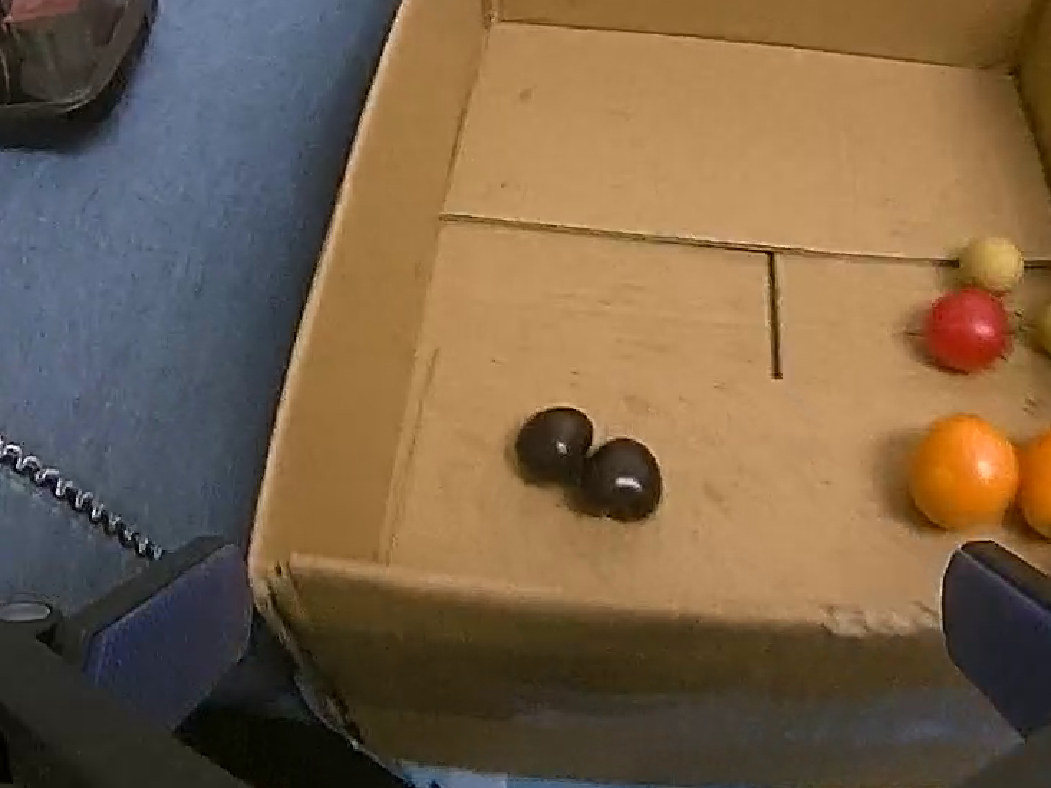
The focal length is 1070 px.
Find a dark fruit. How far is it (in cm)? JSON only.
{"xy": [620, 482], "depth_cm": 33.2}
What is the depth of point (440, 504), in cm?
34.5
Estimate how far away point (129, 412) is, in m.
0.27
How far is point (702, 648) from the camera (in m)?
0.23
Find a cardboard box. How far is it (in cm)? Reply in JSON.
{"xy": [692, 119], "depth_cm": 46.6}
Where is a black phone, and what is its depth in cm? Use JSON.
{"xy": [6, 55], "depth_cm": 27.9}
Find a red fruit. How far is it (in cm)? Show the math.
Pixel: (964, 333)
Opposite edges: (923, 345), (1007, 317)
Size in the image = √((1007 - 923)² + (345 - 317)²) = 89 px
Real size ≈ 3.3 cm
Depth = focal length · real size / size in the image = 1070 · 3.3 / 89 = 39.7 cm
